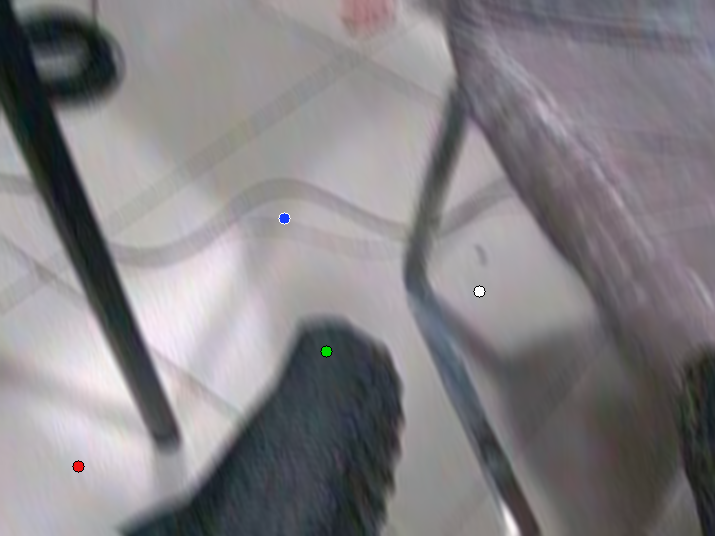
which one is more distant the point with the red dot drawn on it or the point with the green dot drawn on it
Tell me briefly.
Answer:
The point with the red dot drawn on it is more distant.
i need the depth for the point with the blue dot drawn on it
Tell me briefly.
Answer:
Depth: 1091 mm.
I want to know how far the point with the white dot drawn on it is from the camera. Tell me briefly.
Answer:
That's 1017 mm.
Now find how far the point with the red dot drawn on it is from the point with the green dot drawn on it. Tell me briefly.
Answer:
About 864 mm, straight-line.
